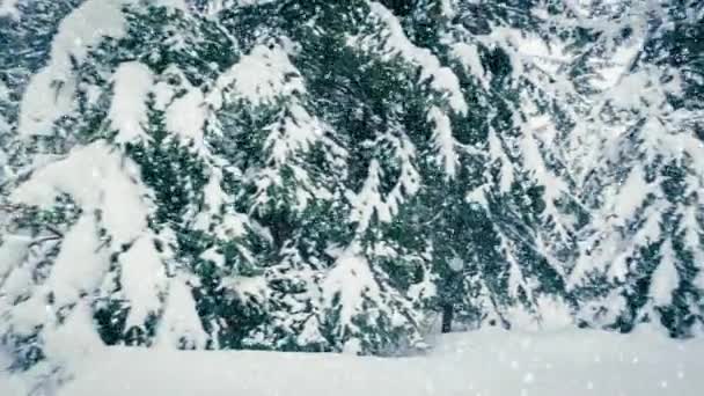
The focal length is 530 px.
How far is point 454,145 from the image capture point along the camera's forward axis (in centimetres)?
791

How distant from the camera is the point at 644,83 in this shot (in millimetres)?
9070

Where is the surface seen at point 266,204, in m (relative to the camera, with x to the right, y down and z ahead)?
(-1.05, 0.08, 6.52)

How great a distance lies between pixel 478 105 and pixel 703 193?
3.86 meters

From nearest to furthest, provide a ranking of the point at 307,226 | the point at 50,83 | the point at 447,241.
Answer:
the point at 50,83, the point at 307,226, the point at 447,241

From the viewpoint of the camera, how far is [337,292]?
22.0ft

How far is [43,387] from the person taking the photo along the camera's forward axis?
12.5 ft

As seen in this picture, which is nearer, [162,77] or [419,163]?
[162,77]

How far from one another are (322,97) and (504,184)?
312cm

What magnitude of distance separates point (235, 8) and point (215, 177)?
3019 millimetres

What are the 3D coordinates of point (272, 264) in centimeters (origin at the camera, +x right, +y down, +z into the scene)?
(-112, 94, 746)

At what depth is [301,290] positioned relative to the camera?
713cm

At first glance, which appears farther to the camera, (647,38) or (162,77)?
(647,38)

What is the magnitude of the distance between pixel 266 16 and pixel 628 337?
6264 mm

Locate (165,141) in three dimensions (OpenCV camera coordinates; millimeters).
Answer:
(-2144, -644, 6047)

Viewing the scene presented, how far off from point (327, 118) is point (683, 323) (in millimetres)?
6718

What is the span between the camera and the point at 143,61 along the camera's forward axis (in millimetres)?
6398

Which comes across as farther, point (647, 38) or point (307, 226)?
point (647, 38)

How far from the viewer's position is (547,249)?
400 inches

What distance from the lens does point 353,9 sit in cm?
732

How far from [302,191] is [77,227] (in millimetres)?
2581

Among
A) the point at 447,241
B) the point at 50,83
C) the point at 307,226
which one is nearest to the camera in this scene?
the point at 50,83

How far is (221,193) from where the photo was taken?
6195mm
